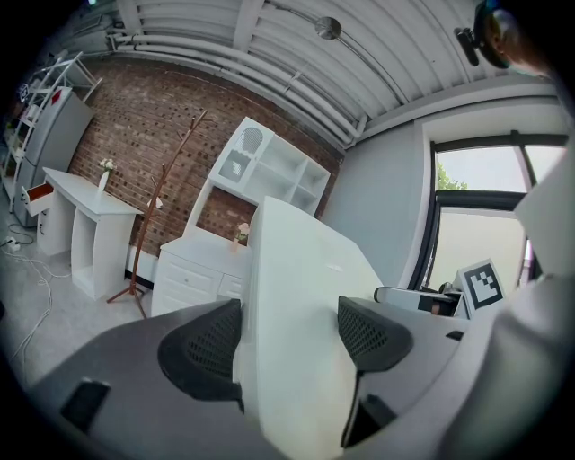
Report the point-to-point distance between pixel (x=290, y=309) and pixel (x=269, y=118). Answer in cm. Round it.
~189 cm
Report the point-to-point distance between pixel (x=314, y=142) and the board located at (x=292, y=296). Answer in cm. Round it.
~196 cm
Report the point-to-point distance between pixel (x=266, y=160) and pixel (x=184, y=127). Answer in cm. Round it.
~98 cm
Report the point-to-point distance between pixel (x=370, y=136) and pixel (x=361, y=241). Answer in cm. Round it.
~137 cm
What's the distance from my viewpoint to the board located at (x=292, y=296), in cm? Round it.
~9 cm
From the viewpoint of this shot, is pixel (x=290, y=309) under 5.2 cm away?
no
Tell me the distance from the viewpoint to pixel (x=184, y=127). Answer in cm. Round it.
~100 cm
